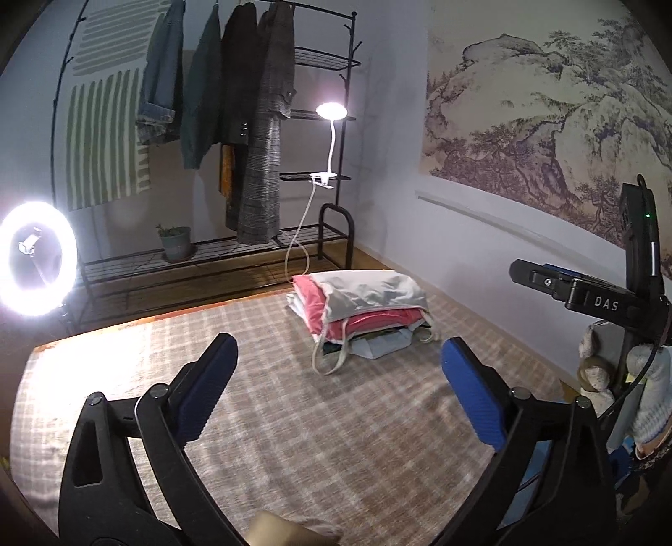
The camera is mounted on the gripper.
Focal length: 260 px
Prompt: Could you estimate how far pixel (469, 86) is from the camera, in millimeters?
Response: Roughly 839 mm.

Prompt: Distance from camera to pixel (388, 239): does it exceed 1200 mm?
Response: Yep

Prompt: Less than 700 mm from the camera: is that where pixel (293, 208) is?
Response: Nope

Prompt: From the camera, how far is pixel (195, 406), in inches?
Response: I'd say 2.8 in.

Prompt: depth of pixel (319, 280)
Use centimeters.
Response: 54.9 cm.

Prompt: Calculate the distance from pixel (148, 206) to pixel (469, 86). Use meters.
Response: Just about 1.722 m.

